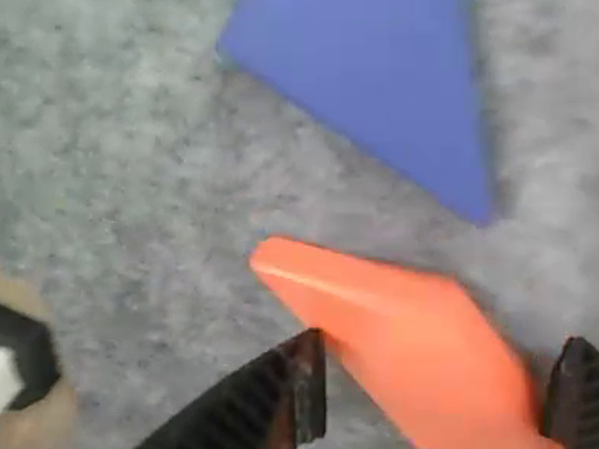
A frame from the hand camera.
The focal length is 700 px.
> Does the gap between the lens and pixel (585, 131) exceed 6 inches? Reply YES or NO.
YES
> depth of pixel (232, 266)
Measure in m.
Somewhere near 0.309 meters.
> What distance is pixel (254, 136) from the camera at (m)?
Looks like 0.276 meters.
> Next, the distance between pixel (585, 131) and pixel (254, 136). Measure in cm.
Around 12.4 centimeters, point to point.
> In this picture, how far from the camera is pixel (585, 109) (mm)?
Approximately 239 millimeters.
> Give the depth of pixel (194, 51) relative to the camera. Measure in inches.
Roughly 10.4 inches from the viewpoint.
